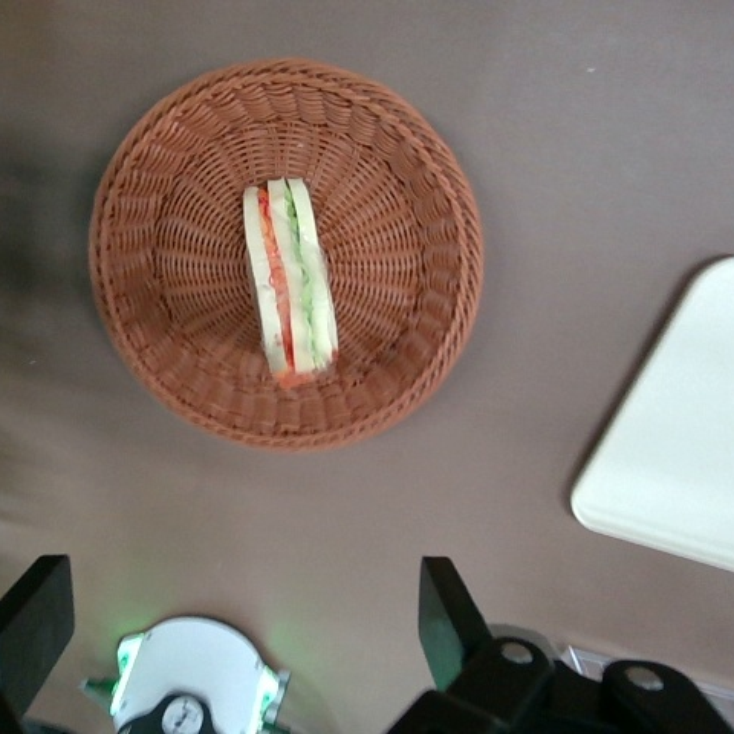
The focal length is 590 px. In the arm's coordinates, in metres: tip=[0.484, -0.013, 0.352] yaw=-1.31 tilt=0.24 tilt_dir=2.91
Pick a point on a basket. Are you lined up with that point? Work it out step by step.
Basket: at (415, 184)
Where the gripper would land: (317, 313)
Offset right in the image ~ 0.065 m
Offset up in the image ~ 0.078 m
Image right, in the arm's axes = (cos(yaw), sin(yaw)) = (cos(-1.31), sin(-1.31)) = (0.258, -0.966)
Image up, in the arm's axes = (-sin(yaw), cos(yaw)) = (0.966, 0.258)
Move = offset right * image right + offset up * image up = 0.065 * (0.258, -0.966) + 0.078 * (0.966, 0.258) = (0.092, -0.043) m
Goal = tip + move = (0.484, -0.013) + (0.092, -0.043) = (0.576, -0.056) m
Distance to move = sqrt(0.092**2 + (-0.043)**2) = 0.102 m
Lined up (within 0.02 m)? 0.102 >= 0.02, so no
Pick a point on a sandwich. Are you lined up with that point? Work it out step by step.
Sandwich: at (291, 276)
Where the gripper would land: (317, 313)
Offset right in the image ~ -0.019 m
Offset up in the image ~ 0.022 m
Image right, in the arm's axes = (cos(yaw), sin(yaw)) = (cos(-1.31), sin(-1.31)) = (0.258, -0.966)
Image up, in the arm's axes = (-sin(yaw), cos(yaw)) = (0.966, 0.258)
Move = offset right * image right + offset up * image up = -0.019 * (0.258, -0.966) + 0.022 * (0.966, 0.258) = (0.016, 0.024) m
Goal = tip + move = (0.484, -0.013) + (0.016, 0.024) = (0.500, 0.011) m
Distance to move = sqrt(0.016**2 + 0.024**2) = 0.029 m
Lined up (within 0.02 m)? 0.029 >= 0.02, so no
